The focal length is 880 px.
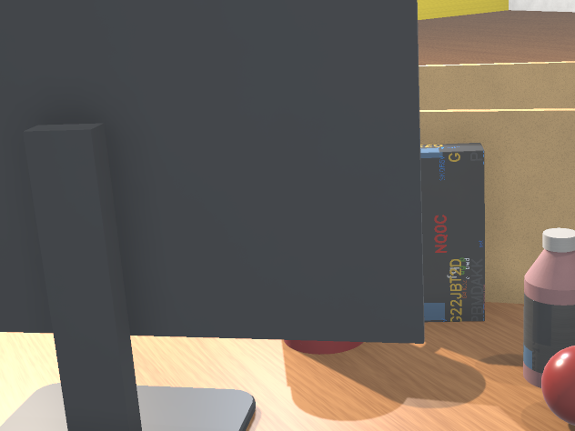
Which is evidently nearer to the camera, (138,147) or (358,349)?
(138,147)

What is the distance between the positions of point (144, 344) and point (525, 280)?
16.16 inches

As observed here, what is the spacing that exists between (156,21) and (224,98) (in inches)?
2.95

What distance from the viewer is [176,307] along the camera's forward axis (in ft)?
2.321

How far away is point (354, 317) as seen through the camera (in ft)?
2.227

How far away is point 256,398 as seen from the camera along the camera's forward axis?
0.819 meters

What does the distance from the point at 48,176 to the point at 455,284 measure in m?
0.469

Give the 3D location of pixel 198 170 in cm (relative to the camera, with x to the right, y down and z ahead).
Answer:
(-6.8, -3.4, 66.9)

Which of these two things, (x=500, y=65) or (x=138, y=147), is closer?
(x=138, y=147)

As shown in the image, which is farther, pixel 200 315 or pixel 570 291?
pixel 570 291

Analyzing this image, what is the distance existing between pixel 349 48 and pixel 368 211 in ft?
0.394

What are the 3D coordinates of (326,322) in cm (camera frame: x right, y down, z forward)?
(3.0, 8.3, 68.5)

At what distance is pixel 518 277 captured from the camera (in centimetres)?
98.7

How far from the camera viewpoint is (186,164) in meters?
0.670

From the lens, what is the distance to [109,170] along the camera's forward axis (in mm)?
682

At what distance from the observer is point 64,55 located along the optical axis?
66.4 centimetres

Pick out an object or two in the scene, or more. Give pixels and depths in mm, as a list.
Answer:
- bottle (556, 303): 775 mm
- box (453, 232): 930 mm

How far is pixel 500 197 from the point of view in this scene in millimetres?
967
